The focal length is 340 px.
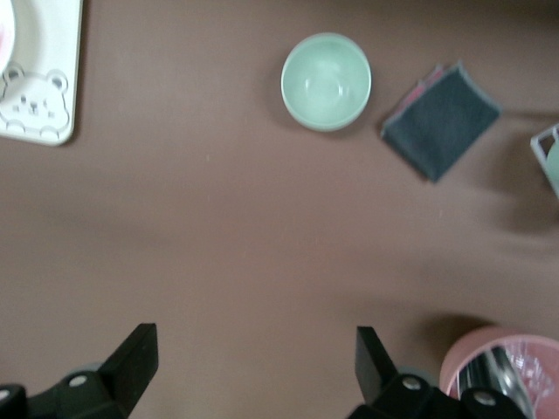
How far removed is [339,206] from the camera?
524 millimetres

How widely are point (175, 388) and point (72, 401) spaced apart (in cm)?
56.8

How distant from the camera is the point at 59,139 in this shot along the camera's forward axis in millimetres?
535

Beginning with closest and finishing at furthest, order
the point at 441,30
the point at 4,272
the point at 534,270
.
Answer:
the point at 441,30, the point at 534,270, the point at 4,272

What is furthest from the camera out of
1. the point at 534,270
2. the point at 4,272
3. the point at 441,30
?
the point at 4,272

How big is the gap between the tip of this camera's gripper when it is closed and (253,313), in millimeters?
411

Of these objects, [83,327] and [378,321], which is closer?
[378,321]

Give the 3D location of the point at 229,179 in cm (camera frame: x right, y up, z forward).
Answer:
(-8.2, 4.9, 52.9)

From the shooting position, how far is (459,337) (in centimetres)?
54.3

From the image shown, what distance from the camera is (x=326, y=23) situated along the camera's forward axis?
487mm

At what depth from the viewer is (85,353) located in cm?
58.9

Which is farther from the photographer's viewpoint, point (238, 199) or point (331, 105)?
point (238, 199)

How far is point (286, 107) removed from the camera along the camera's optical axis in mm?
508

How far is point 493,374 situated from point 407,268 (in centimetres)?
19.7

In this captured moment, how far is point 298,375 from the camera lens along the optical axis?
56.9cm

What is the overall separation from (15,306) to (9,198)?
191 mm

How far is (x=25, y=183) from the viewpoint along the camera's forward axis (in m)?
0.551

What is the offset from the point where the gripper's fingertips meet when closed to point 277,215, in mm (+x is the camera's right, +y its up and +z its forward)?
(4, 53, 369)

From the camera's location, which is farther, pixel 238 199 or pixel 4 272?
pixel 4 272

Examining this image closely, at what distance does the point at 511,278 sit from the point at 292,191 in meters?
0.369

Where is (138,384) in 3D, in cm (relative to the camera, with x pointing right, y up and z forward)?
(-5.6, -6.8, 13.0)

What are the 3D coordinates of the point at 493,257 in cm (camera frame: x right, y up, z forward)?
(33.0, -7.2, 52.1)

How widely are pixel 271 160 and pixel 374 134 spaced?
16.0 centimetres

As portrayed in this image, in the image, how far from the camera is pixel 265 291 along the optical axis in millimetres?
552

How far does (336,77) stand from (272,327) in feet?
1.330

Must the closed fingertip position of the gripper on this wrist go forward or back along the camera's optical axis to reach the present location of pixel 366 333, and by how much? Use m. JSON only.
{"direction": "back", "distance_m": 0.026}

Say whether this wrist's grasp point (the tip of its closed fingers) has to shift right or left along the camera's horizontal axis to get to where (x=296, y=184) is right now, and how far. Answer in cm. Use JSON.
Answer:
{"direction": "right", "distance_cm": 3.4}
